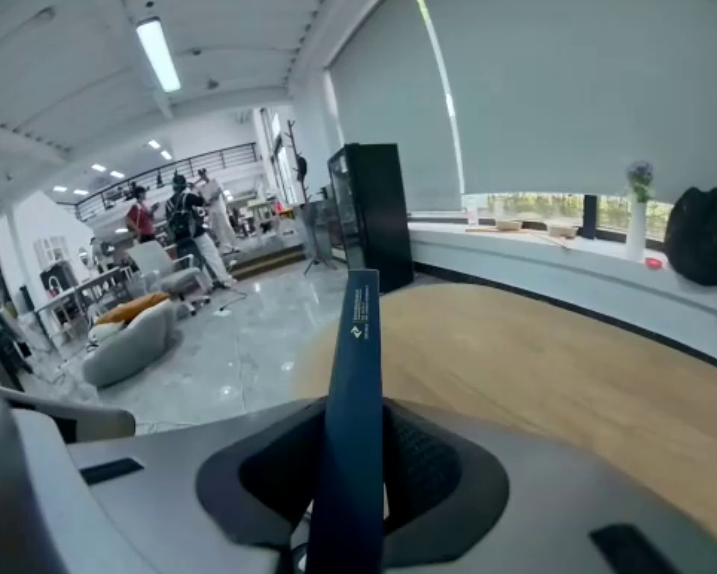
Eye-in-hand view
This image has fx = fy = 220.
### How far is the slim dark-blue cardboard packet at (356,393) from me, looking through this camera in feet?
0.3

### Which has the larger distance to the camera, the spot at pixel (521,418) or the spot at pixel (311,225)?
spot at pixel (311,225)

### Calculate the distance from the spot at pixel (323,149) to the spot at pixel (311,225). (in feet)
3.9

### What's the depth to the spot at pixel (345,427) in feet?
0.3

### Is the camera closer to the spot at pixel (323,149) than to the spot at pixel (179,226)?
no

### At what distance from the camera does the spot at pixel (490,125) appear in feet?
3.6

